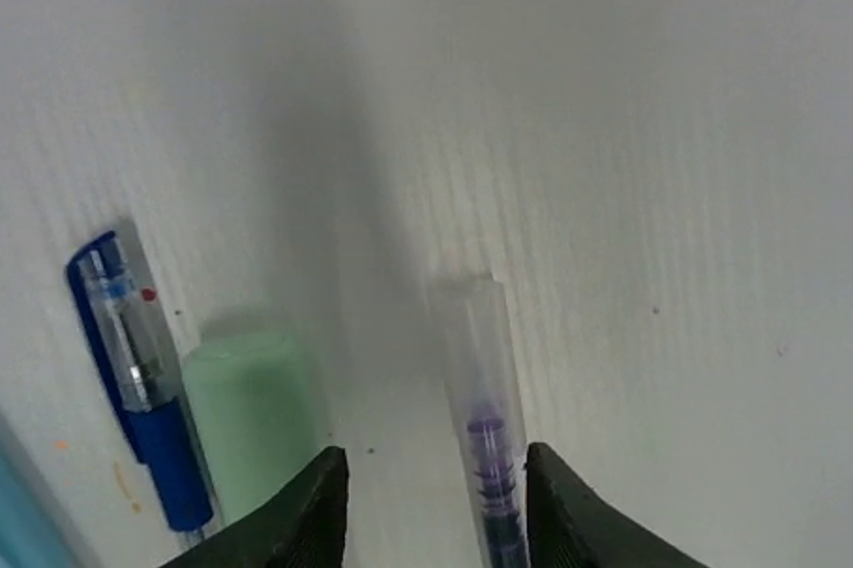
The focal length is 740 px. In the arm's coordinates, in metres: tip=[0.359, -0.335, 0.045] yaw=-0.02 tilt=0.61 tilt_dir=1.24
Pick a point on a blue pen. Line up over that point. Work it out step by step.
Blue pen: pixel (119, 327)
Going straight down, the gripper lands at: (414, 424)
Offset right in the picture ≈ -0.060 m
Offset up in the picture ≈ 0.028 m
Picture right, in the arm's axes = (cos(yaw), sin(yaw)) = (cos(-0.02), sin(-0.02)) = (1.000, -0.020)
Picture up, in the arm's axes = (-sin(yaw), cos(yaw)) = (0.020, 1.000)
Move = offset right × picture right + offset up × picture up = -0.060 × (1.000, -0.020) + 0.028 × (0.020, 1.000) = (-0.059, 0.029) m
New position = tip + move = (0.359, -0.335) + (-0.059, 0.029) = (0.300, -0.306) m
Distance to move = √((-0.059)² + 0.029²) = 0.066 m
Lined up before the move (within 0.02 m)? 0.066 ≥ 0.02, so no
